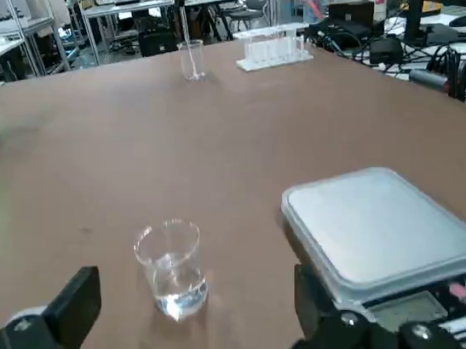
What is the current distance between the fingertips and the balance at pixel 396,260 (cm)? Roughly is fine. approx. 21 centimeters
